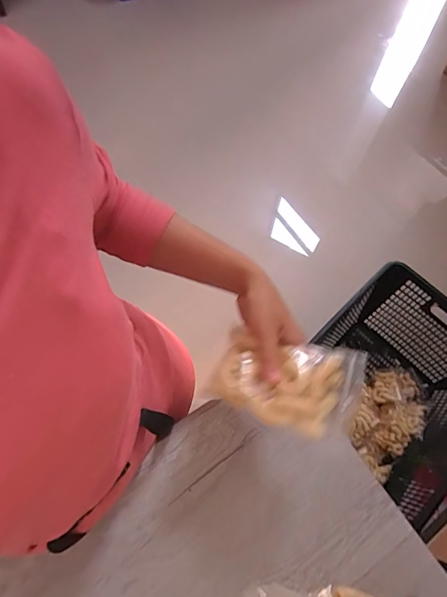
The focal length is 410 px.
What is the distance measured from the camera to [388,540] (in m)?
0.47

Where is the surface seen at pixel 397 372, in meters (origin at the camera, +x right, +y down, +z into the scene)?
(0.566, 0.242, 1.332)

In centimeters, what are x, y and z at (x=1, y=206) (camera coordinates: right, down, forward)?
(-11.4, -4.7, 21.3)

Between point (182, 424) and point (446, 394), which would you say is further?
point (446, 394)

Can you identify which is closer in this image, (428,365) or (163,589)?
(163,589)

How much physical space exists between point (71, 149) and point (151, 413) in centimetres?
27.4

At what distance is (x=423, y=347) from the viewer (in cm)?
127.8

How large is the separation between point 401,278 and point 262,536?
91.6 centimetres

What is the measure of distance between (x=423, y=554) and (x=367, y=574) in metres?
0.07

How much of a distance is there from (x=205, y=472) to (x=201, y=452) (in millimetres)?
23

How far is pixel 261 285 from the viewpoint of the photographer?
0.42 meters

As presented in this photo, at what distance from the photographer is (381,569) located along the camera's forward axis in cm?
45.5

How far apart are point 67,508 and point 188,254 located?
254 mm

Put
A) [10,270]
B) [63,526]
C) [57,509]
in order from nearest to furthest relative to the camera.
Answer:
[10,270]
[57,509]
[63,526]

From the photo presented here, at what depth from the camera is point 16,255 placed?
21.9 cm

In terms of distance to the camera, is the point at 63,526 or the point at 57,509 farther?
the point at 63,526

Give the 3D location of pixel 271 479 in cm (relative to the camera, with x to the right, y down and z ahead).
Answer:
(5.7, 21.3, 48.6)

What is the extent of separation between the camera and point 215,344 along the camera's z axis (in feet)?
3.12

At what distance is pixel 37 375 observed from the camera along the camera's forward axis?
237mm

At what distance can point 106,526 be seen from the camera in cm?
45.2

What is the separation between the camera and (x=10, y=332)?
0.22 m

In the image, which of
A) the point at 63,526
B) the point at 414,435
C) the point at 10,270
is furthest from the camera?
the point at 414,435

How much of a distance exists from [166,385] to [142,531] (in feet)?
0.52
